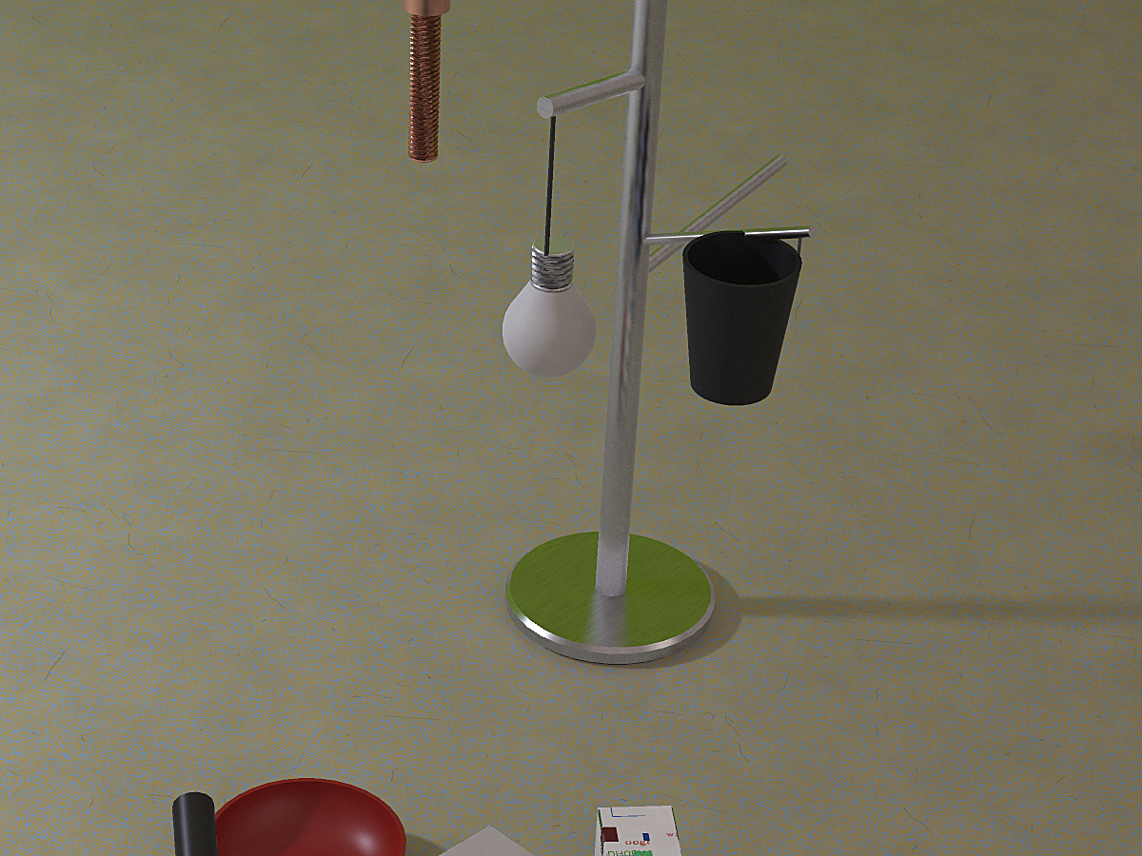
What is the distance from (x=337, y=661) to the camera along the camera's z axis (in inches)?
71.38

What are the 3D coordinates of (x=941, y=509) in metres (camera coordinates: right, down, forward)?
(0.264, 0.058, 2.001)

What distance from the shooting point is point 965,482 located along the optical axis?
2.033 meters

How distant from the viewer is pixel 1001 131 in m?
2.541

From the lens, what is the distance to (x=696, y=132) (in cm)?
250.8

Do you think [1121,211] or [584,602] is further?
[1121,211]

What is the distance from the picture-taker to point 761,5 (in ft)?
9.058

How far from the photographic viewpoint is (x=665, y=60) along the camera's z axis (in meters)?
2.638

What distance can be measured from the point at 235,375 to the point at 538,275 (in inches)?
19.37

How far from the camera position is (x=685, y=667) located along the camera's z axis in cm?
182.6

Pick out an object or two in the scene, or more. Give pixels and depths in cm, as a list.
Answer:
- bulb [550,315]: 168.1 cm
- bolt [424,76]: 181.3 cm

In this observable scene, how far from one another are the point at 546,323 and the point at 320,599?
11.83 inches

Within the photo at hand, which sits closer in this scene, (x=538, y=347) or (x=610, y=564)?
(x=538, y=347)

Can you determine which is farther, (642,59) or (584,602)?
(584,602)

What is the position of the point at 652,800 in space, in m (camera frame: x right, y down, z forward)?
(0.050, 0.227, 1.709)

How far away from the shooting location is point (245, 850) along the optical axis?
64.51 inches

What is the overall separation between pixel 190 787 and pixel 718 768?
32.4 centimetres

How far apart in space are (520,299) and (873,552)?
1.275 ft
